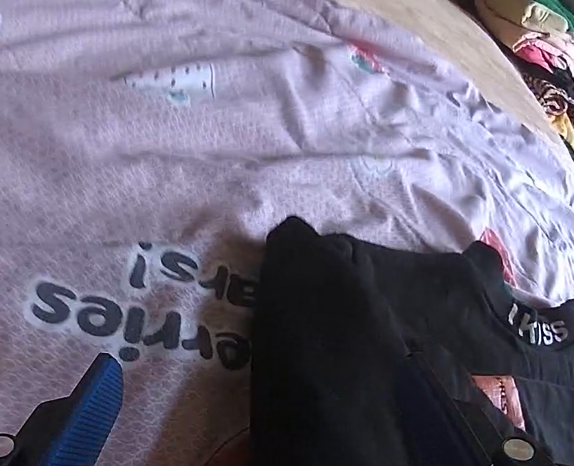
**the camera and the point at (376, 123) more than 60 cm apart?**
no

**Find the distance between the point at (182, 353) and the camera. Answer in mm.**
~159 mm

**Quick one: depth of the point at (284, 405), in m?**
~0.149 m

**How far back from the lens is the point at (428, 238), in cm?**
~29.2 cm

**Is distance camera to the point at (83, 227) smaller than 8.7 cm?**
no

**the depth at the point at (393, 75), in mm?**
~452 mm

